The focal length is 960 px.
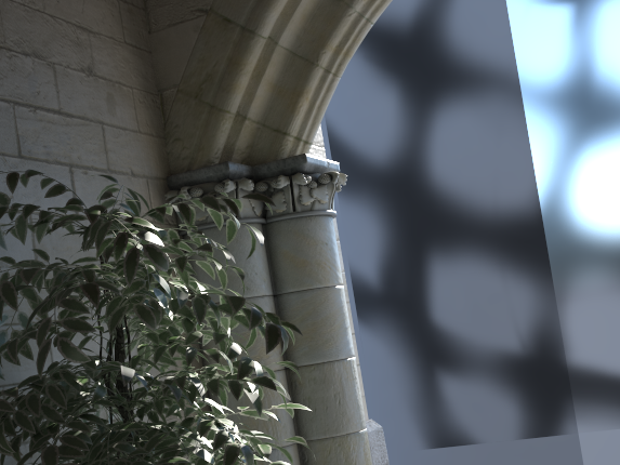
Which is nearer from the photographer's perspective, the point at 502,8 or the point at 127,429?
the point at 127,429

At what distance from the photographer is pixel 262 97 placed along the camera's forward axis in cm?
299

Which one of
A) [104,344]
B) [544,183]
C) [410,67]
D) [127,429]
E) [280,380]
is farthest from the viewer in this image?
[410,67]

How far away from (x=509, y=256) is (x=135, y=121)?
85.0 inches

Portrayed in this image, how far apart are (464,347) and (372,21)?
6.50ft

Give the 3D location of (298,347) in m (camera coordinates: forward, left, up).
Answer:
(2.94, 0.04, -0.36)

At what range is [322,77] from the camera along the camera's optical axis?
3.01 metres

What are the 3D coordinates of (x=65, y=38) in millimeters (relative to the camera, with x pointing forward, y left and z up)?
(2637, 656, 518)

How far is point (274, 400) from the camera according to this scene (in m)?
2.86

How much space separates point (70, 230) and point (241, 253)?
82cm

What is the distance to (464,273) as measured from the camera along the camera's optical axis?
451 cm

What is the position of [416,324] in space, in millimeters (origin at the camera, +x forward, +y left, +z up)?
(4595, -511, -446)

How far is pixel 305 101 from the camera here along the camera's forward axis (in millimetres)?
3004

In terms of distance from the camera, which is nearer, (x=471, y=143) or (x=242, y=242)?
(x=242, y=242)

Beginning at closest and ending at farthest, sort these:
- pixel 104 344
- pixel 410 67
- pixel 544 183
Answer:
1. pixel 104 344
2. pixel 544 183
3. pixel 410 67

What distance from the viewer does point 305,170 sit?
9.75 feet

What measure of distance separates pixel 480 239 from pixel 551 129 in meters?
0.58

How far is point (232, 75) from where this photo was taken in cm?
291

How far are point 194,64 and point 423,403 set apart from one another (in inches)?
89.0

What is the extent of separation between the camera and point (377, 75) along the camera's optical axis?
4.73 metres

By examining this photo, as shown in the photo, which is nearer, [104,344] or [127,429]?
[127,429]

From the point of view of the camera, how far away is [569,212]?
4325 millimetres

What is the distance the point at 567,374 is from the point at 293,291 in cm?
187
